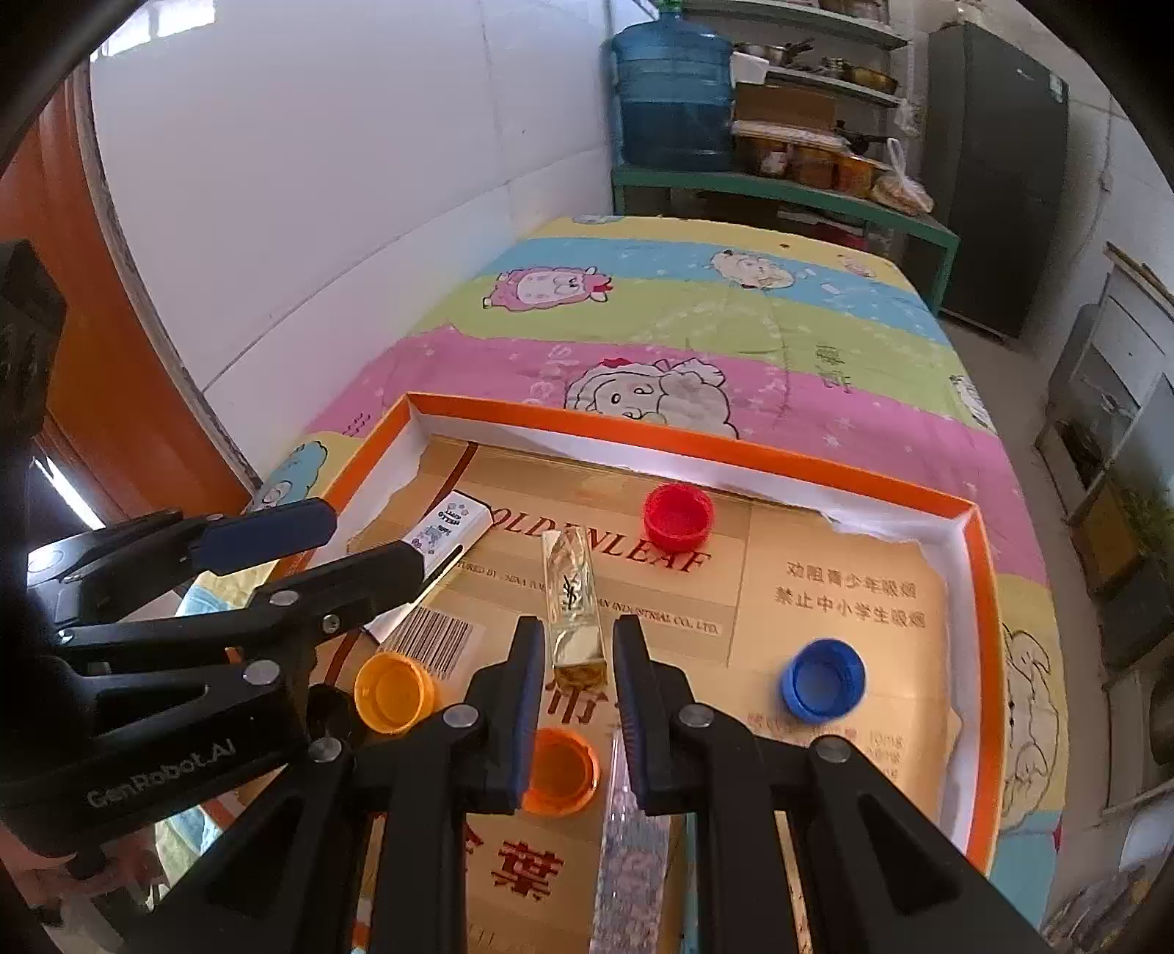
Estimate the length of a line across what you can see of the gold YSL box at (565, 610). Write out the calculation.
Real span: about 1.8 cm
Edge pixels: (547, 613), (597, 605)
Span in pixels = sqrt((597 - 547)^2 + (613 - 605)^2) = 51 px
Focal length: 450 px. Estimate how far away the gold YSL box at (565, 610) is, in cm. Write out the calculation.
Distance = focal length * real span / span in pixels = 450 * 1.8 / 51 = 15.9 cm
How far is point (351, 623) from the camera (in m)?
0.101
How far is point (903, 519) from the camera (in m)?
0.173
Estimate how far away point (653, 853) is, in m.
0.102
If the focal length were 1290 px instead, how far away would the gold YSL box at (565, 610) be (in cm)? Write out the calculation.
Distance = focal length * real span / span in pixels = 1290 * 1.8 / 51 = 45.5 cm
